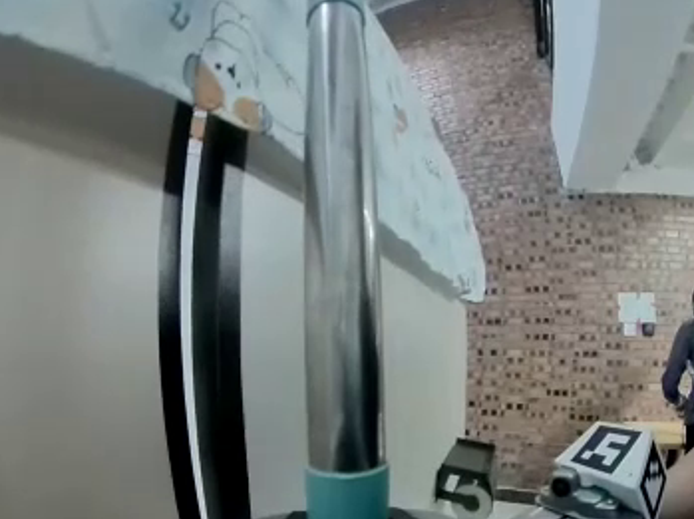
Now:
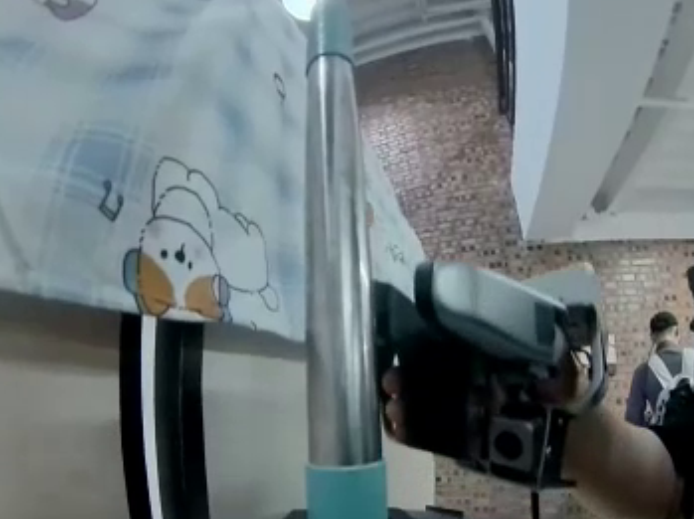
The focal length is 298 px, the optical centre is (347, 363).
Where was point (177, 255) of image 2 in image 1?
[229, 70]
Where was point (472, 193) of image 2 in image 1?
[510, 139]
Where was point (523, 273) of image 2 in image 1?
[563, 223]
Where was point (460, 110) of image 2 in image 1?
[496, 53]
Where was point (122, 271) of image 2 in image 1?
[183, 68]
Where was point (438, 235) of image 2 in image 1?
[474, 181]
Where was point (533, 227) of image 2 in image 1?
[574, 176]
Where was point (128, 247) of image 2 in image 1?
[189, 52]
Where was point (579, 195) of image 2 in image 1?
[621, 145]
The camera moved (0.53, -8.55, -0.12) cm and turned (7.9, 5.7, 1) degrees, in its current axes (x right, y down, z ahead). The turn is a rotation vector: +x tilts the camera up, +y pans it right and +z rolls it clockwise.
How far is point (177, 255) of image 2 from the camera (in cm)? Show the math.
Same point in image 1: (229, 70)
Lens distortion: too large to triangulate
Depth by eye: about 13.0 cm
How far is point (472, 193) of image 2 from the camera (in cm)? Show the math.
Same point in image 1: (510, 139)
Lens distortion: too large to triangulate
Depth by eye: about 227.5 cm
